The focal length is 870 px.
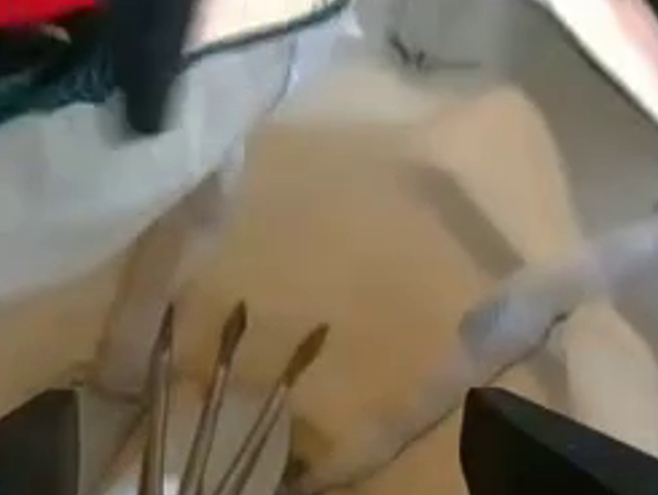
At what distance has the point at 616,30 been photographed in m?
0.441

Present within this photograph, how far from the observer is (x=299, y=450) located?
0.633ft

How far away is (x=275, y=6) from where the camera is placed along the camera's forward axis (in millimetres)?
360

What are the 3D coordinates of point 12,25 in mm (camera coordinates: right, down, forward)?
(-93, -65, 246)

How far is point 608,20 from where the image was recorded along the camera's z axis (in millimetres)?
445

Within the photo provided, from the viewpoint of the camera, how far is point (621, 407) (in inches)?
5.31

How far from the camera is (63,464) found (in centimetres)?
9.1

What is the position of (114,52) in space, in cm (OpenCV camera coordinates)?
(-2.3, -2.1, 9.1)

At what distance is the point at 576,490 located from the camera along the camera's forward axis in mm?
84

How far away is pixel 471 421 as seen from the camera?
0.357ft

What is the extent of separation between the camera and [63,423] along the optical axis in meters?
0.091
